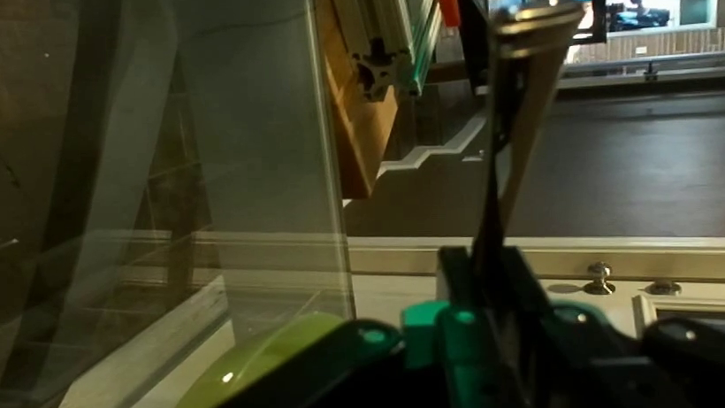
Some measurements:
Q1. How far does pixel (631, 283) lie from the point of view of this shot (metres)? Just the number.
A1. 1.468

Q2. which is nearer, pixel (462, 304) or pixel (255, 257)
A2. pixel (462, 304)

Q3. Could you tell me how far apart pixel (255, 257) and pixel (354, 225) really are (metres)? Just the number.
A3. 1.757

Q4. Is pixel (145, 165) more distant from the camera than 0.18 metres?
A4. yes

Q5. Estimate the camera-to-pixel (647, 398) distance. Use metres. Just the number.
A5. 0.095

